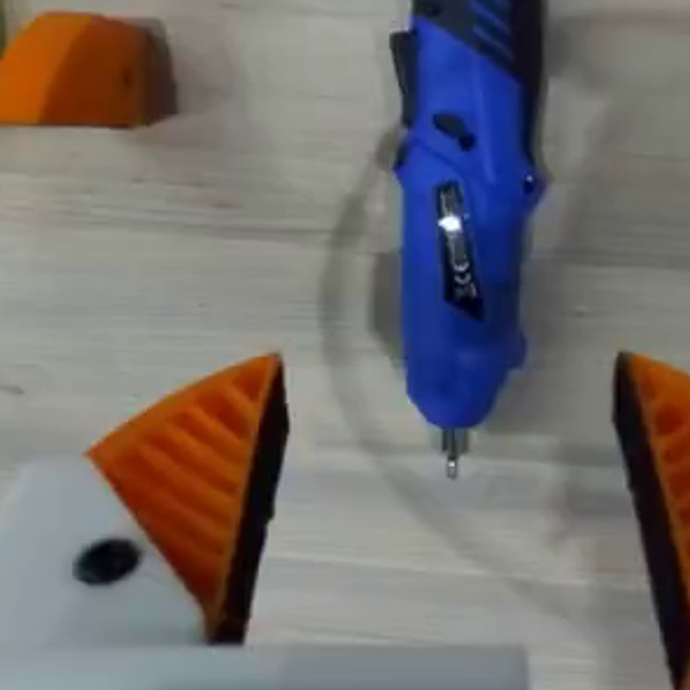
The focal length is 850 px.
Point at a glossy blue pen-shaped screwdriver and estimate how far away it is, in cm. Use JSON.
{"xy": [465, 206], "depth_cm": 30.7}
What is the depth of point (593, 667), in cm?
39.3
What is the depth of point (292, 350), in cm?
36.8
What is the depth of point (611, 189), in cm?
34.4
